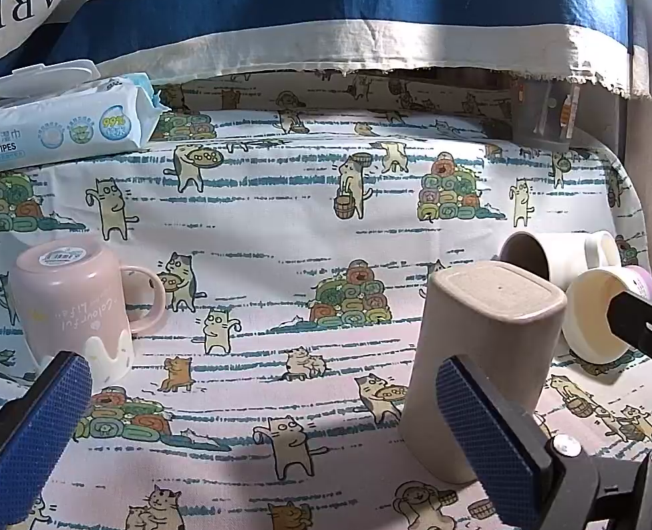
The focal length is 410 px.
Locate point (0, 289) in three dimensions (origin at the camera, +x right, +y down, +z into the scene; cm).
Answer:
(-27.8, 2.7, 27.3)

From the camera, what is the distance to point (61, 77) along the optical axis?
0.831 ft

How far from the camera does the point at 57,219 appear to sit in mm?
271

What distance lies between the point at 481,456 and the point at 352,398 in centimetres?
18.6

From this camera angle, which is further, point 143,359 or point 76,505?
point 143,359

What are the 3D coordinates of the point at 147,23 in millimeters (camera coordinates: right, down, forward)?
(-151, -214, 292)

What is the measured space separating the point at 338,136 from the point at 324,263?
0.390 ft

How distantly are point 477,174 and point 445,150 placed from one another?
0.151 feet

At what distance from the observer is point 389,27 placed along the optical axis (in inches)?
12.80

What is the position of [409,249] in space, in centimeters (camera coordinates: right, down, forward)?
(7.7, -1.3, 37.3)

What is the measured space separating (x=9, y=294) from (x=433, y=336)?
33.4 cm

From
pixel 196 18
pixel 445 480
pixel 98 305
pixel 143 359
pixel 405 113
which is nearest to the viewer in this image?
pixel 445 480

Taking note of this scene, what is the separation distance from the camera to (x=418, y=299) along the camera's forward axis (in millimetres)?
385

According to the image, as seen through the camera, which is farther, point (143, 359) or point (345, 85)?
point (345, 85)

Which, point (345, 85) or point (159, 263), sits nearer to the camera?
point (159, 263)

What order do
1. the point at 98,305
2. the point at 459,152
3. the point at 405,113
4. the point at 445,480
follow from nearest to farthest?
the point at 445,480 → the point at 98,305 → the point at 459,152 → the point at 405,113

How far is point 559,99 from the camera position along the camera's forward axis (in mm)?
366

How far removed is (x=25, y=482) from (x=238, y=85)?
1.431 feet

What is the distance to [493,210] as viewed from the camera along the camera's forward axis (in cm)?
39.1

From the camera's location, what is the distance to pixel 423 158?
349mm

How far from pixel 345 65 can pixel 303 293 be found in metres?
0.20

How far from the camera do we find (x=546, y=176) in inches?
15.94

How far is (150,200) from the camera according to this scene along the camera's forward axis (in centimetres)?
29.0
